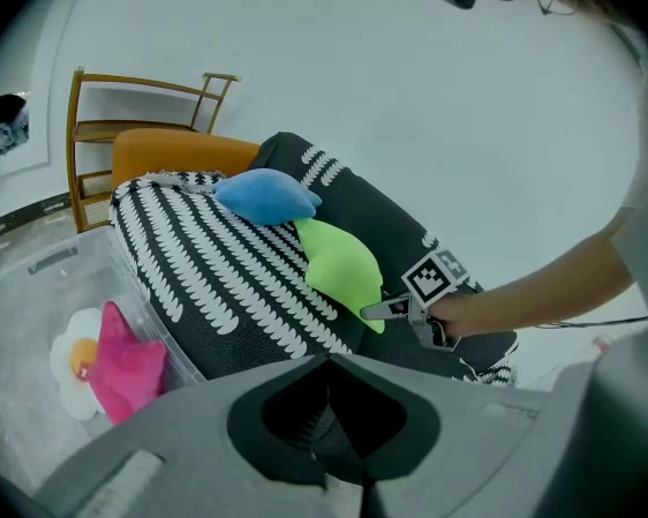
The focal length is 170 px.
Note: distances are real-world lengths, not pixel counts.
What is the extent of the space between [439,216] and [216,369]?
32.76 inches

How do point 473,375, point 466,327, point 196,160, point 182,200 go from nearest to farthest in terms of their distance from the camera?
1. point 466,327
2. point 182,200
3. point 196,160
4. point 473,375

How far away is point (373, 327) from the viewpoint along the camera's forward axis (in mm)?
373

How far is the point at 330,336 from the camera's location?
374 millimetres

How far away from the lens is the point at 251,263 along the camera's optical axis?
40.6 cm

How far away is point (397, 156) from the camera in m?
0.604

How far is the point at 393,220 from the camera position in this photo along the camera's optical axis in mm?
633

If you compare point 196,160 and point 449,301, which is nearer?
point 449,301

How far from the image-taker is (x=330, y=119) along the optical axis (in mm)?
653

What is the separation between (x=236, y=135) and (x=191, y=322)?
1.073m

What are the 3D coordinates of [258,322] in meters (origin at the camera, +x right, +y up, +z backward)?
(-0.128, -0.123, -0.315)

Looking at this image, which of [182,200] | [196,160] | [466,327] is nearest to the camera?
[466,327]

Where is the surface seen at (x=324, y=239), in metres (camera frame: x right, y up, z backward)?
(0.001, 0.052, -0.453)

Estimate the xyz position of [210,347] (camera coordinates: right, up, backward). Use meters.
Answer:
(-0.206, -0.158, -0.259)

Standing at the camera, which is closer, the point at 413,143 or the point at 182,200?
the point at 182,200

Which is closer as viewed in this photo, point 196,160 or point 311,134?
point 196,160

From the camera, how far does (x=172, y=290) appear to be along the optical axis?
27.6cm

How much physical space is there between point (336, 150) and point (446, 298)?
0.716 metres

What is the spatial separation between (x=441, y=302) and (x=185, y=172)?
0.763 metres

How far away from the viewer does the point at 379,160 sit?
0.636m

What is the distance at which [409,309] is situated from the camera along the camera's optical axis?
0.865 feet

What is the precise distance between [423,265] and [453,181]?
545 mm

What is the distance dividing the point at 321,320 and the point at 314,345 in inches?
2.69
